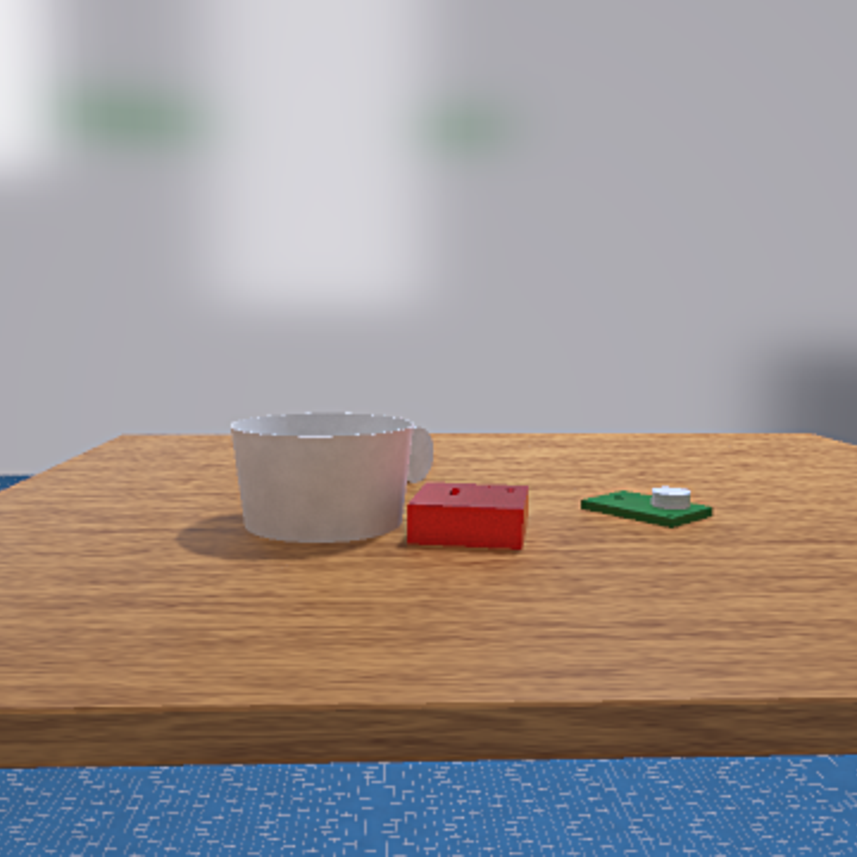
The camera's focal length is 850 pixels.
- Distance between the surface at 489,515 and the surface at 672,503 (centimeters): 20.1
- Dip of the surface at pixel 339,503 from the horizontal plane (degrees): 83
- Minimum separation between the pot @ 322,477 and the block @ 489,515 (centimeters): 1.3
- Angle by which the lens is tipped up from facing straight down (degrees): 82
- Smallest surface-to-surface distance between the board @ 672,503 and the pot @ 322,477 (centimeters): 17.4
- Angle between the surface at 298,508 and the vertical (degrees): 7
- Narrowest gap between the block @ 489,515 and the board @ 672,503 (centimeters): 7.8
